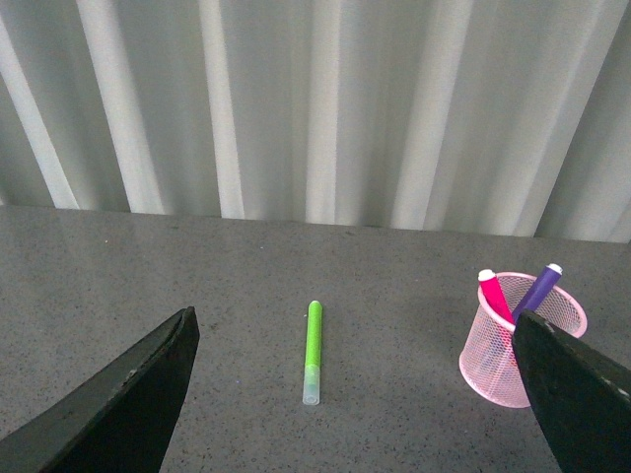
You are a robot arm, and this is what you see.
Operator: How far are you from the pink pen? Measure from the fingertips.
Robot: I'd put it at 31.2 cm.
